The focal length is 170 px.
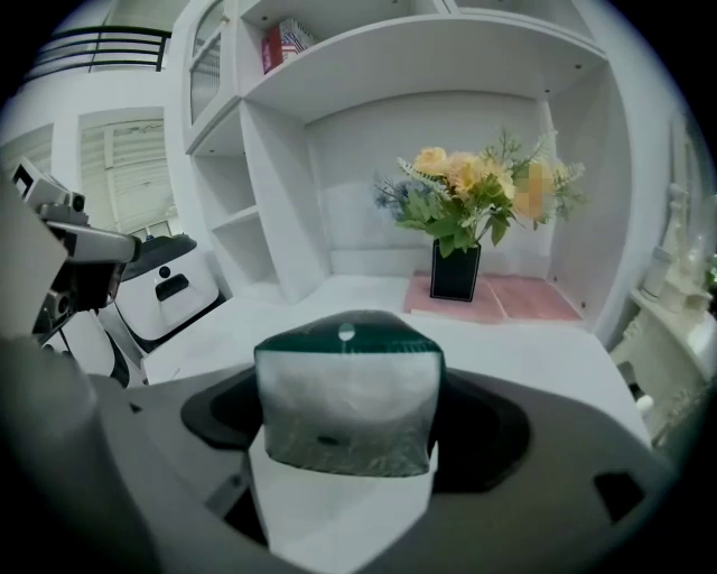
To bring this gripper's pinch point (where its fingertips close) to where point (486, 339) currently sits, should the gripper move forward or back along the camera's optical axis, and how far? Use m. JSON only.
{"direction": "forward", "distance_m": 0.128}

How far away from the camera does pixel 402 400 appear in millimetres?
63

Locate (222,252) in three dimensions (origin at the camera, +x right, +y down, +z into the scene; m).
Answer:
(-0.426, -0.110, 0.475)

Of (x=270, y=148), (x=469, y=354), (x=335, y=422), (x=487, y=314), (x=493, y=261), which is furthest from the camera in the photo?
(x=493, y=261)

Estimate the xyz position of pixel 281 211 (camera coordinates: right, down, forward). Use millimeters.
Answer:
(-168, -180, 372)

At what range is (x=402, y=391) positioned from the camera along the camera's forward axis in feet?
0.21

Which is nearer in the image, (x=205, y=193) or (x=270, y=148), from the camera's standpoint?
(x=270, y=148)

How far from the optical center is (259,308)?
17.28 inches

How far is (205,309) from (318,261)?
72.7 centimetres

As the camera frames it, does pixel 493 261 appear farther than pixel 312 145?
No

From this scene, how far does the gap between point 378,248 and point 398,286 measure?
145 millimetres

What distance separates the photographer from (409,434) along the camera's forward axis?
6.0 centimetres

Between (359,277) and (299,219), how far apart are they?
0.828 feet

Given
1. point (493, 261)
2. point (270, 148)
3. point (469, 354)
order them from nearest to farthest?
point (469, 354) → point (270, 148) → point (493, 261)

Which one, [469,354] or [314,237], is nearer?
[469,354]

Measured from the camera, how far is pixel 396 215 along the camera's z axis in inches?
15.22

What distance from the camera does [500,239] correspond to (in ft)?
0.69

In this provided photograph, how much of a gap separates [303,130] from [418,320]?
1.991ft

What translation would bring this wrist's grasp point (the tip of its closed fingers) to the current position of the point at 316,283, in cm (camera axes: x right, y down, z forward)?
(-10.2, -6.3, 41.3)

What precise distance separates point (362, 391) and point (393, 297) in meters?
0.35

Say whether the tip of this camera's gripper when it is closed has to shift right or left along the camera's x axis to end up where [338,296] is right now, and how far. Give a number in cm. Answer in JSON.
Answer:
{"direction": "left", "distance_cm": 2.7}

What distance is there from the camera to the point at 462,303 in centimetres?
31.5

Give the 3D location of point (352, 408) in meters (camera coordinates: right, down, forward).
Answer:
(0.000, 0.055, 0.067)

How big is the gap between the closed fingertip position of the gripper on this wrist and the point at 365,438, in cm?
4.9

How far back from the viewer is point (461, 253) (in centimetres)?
27.3

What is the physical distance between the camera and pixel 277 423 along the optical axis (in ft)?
0.22
